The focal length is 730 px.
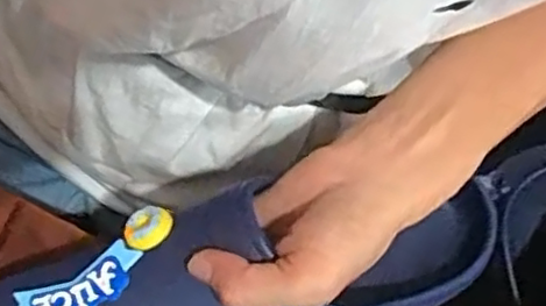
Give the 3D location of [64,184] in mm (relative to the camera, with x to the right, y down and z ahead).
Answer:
(-157, 23, 533)

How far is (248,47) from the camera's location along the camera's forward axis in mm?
308

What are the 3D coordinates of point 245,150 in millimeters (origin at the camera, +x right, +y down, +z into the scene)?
(-18, -1, 448)

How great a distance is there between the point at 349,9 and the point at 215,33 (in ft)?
0.191

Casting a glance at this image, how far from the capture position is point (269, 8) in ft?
0.903

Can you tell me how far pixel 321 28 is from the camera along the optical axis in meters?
0.286

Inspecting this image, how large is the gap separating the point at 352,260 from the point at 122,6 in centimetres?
14.7

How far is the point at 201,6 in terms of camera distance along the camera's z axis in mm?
292

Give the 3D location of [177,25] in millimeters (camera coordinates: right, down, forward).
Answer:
(-41, -54, 312)

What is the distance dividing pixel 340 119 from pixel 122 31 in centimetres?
17.2

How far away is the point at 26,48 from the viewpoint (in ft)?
1.471

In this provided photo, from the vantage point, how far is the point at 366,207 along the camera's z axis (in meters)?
0.318

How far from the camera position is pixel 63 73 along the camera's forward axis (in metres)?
0.441

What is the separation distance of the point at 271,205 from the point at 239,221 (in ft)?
0.083

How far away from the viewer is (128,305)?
1.058ft

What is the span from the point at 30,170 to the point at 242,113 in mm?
187

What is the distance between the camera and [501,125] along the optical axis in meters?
0.353
